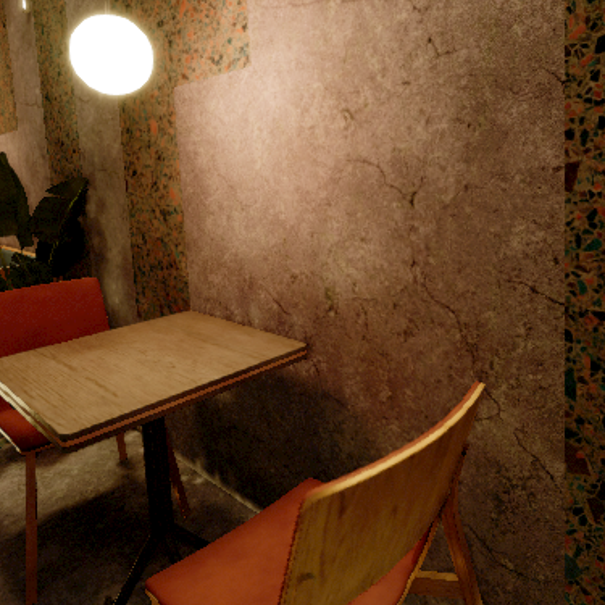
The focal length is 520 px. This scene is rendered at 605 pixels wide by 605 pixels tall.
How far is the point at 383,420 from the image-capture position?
1491 millimetres

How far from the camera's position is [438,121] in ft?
3.73

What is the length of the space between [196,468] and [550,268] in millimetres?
1846

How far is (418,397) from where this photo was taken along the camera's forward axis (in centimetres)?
137

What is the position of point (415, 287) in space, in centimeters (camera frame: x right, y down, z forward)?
(29, -4, 130)

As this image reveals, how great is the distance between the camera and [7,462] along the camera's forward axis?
104 inches

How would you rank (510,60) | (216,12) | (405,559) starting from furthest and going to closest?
(216,12)
(405,559)
(510,60)

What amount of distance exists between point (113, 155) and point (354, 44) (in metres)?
1.56

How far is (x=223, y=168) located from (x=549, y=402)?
128 cm

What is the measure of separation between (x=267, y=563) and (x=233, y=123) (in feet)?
4.20

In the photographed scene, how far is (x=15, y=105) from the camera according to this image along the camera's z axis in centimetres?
340

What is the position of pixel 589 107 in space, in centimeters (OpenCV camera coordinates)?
(55, -37, 89)

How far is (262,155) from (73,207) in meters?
1.44

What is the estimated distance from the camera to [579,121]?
0.91m

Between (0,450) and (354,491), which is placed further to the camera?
(0,450)

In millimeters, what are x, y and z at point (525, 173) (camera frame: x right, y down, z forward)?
(468, -271, 1012)

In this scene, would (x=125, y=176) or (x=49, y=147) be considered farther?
(x=49, y=147)

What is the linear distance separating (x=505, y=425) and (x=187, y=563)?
74cm

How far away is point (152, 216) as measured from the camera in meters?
2.28

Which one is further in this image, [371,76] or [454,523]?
[371,76]

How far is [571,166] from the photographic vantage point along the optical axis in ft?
3.08

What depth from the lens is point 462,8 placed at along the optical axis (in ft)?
3.36

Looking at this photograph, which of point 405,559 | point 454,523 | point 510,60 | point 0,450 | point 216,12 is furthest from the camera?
point 0,450
